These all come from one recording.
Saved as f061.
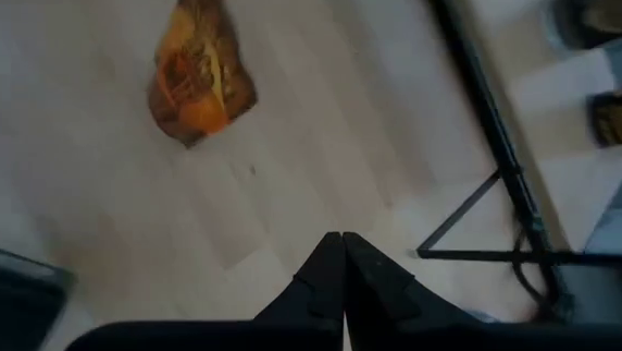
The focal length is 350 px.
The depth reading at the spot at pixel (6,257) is 190 millimeters.
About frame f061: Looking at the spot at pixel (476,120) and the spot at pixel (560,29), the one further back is the spot at pixel (476,120).
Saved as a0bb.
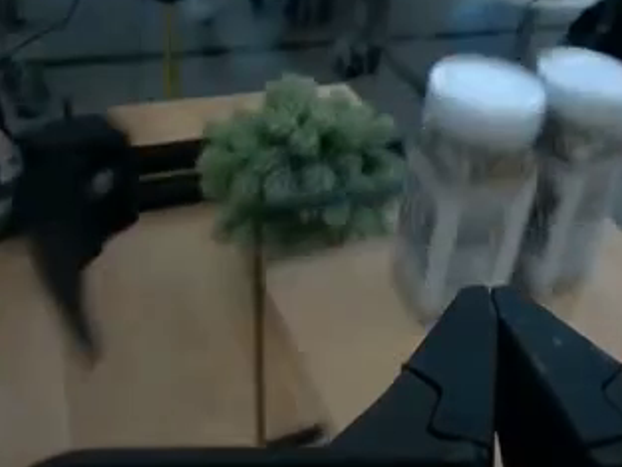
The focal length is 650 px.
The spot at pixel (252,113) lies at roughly 470 millimeters from the camera.
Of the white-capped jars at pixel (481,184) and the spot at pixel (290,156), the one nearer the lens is the white-capped jars at pixel (481,184).
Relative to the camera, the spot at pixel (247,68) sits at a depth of 2519 millimeters.
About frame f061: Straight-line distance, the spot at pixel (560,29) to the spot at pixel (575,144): 91 millimeters.
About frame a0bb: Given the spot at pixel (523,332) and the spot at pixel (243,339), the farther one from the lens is the spot at pixel (243,339).
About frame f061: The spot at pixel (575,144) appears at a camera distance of 264 millimeters.
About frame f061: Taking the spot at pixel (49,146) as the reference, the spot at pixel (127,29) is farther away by 34 millimeters.
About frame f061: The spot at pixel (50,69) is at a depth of 222 millimeters.
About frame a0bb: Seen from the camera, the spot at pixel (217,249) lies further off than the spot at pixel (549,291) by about 266 millimeters.
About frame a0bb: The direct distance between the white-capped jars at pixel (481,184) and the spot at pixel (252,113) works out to 252 millimeters.
